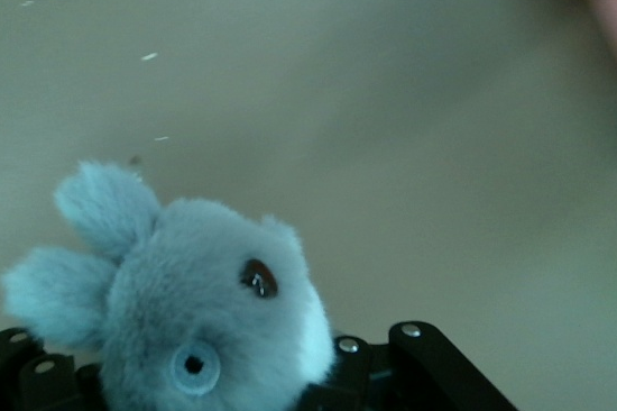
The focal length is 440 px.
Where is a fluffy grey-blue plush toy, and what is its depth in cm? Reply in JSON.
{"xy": [195, 301], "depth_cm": 9.3}
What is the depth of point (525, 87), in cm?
32.7
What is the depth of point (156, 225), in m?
0.109
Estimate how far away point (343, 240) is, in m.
0.345
